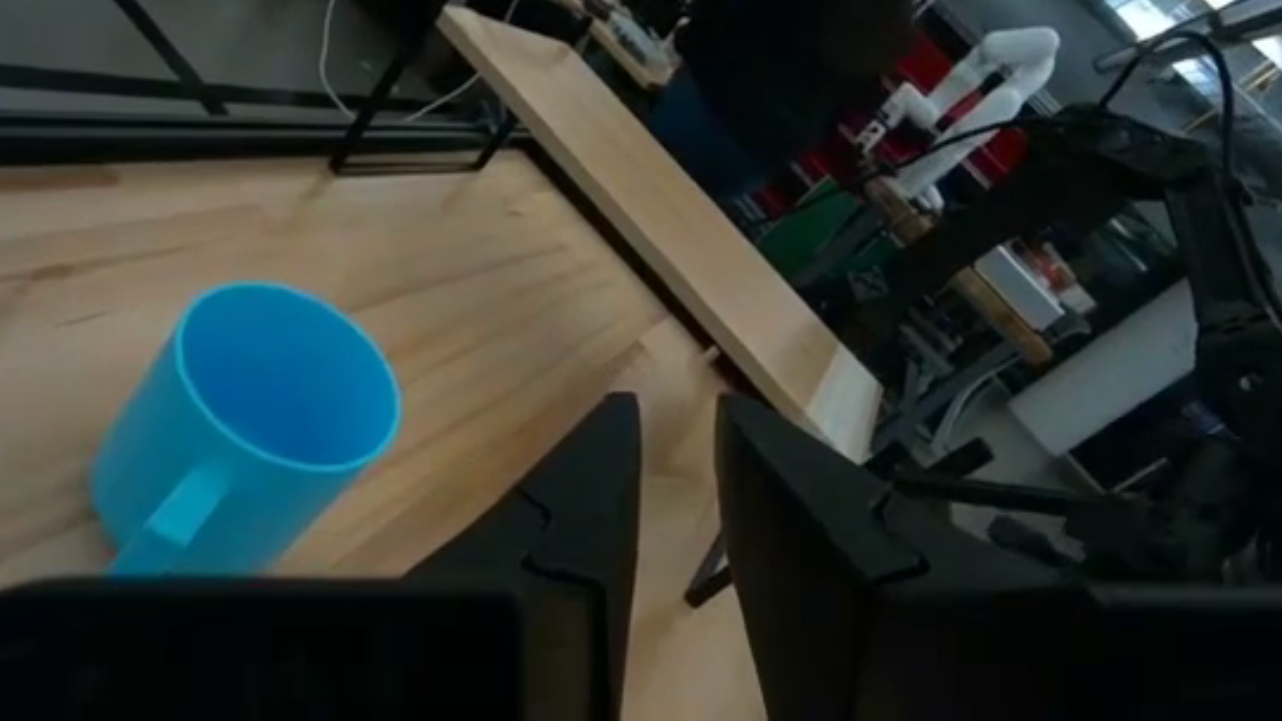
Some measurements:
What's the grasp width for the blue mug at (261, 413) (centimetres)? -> 7.6
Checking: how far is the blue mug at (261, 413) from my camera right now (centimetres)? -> 32.4
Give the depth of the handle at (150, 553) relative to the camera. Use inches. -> 9.0
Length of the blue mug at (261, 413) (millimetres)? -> 115
